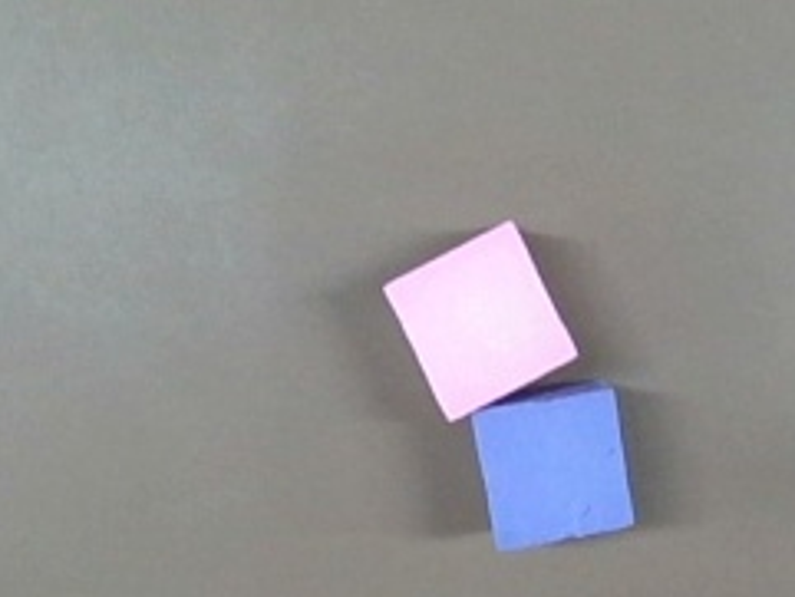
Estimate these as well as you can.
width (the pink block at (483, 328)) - 5.9 cm
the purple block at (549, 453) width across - 5.7 cm
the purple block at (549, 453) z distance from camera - 52.9 cm
